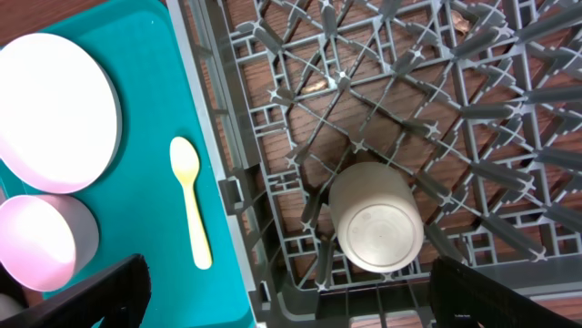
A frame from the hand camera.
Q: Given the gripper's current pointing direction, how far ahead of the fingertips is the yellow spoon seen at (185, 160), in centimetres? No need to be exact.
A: Approx. 23cm.
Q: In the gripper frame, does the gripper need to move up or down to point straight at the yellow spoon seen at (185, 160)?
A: Move the gripper down.
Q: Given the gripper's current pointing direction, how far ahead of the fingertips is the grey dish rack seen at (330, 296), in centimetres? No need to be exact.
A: Approx. 15cm.
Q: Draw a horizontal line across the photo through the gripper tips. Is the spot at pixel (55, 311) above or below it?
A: The spot at pixel (55, 311) appears below the gripper tips in the photo.
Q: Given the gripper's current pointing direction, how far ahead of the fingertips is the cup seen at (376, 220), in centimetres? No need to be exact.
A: Approx. 9cm.
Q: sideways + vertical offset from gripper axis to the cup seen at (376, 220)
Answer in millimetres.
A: Move the gripper 58mm to the right and 44mm down.
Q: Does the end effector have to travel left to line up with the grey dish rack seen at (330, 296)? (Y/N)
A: N
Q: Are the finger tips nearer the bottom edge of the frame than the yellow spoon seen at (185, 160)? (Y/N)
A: Y.
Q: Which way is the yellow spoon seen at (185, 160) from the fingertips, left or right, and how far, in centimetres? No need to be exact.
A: Best guess: 12cm to the left.
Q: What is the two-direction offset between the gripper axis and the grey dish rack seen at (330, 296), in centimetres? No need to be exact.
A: Move 4cm to the right and 18cm down.
